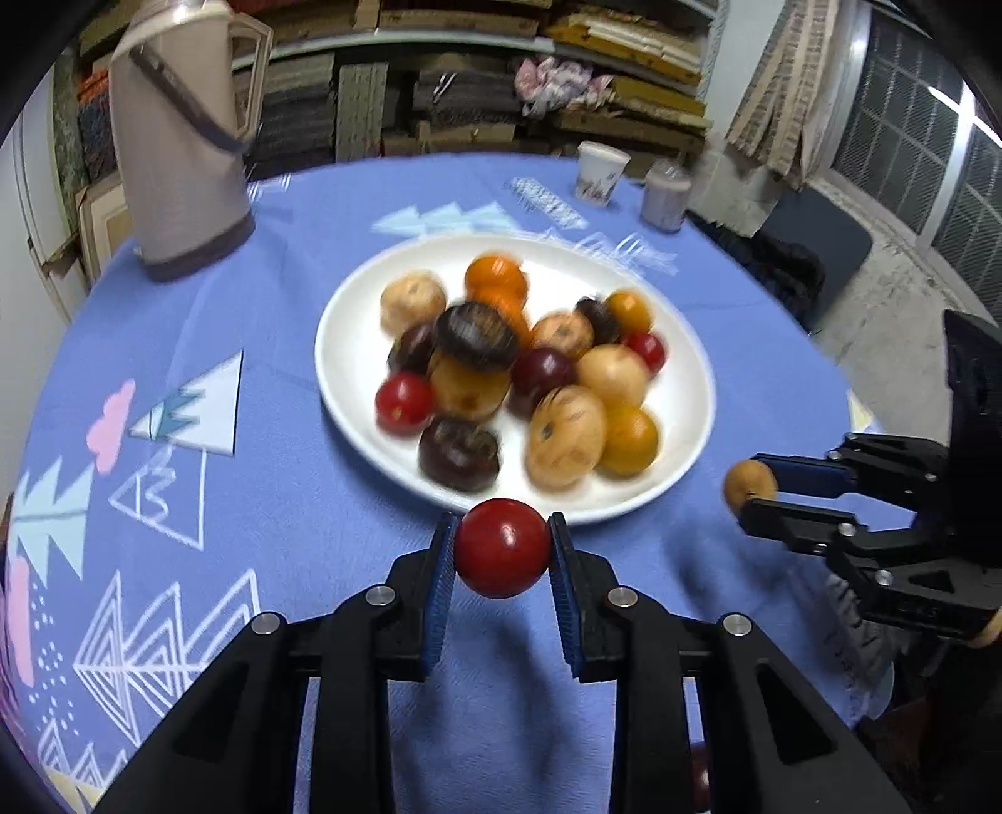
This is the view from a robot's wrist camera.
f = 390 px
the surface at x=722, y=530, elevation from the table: 0.0 inches
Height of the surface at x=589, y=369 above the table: 1.4 inches
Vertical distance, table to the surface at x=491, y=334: 2.5 inches
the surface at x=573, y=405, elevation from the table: 1.9 inches
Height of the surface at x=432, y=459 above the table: 1.3 inches
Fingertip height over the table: 2.3 inches
